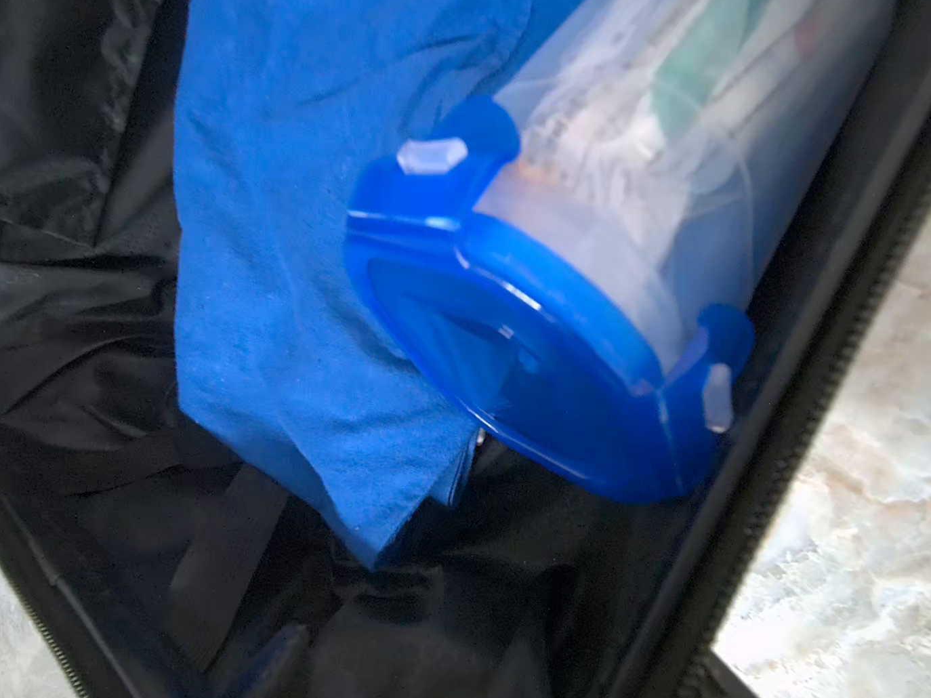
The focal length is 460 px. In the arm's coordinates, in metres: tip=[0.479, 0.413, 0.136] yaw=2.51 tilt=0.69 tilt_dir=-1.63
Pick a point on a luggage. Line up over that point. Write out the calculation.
Luggage: pixel (161, 602)
Spot straight below the gripper: (574, 543)
Gap right in the image ≈ -0.108 m
Gap up in the image ≈ -0.006 m
Image right, in the arm's axes = (cos(yaw), sin(yaw)) = (cos(2.51), sin(2.51)) = (-0.807, 0.590)
Image up, in the arm's axes = (-sin(yaw), cos(yaw)) = (-0.590, -0.807)
Move = gap right × image right + gap up × image up = -0.108 × (-0.807, 0.590) + (-0.006) × (-0.590, -0.807) = (0.091, -0.059) m
New position = tip + move = (0.479, 0.413) + (0.091, -0.059) = (0.570, 0.354) m
Length of the move = √(0.091² + (-0.059)²) = 0.108 m
Lined up before moving (within 0.02 m)? 0.108 ≥ 0.02, so no
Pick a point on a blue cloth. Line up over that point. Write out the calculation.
Blue cloth: pixel (337, 48)
Spot straight below the gripper: (574, 543)
Gap right in the image ≈ -0.059 m
Gap up in the image ≈ 0.166 m
Image right, in the arm's axes = (cos(yaw), sin(yaw)) = (cos(2.51), sin(2.51)) = (-0.807, 0.590)
Image up, in the arm's axes = (-sin(yaw), cos(yaw)) = (-0.590, -0.807)
Move = gap right × image right + gap up × image up = -0.059 × (-0.807, 0.590) + 0.166 × (-0.590, -0.807) = (-0.050, -0.169) m
New position = tip + move = (0.479, 0.413) + (-0.050, -0.169) = (0.429, 0.244) m
Length of the move = √((-0.050)² + (-0.169)²) = 0.176 m
Lined up before moving (within 0.02 m)? 0.176 ≥ 0.02, so no
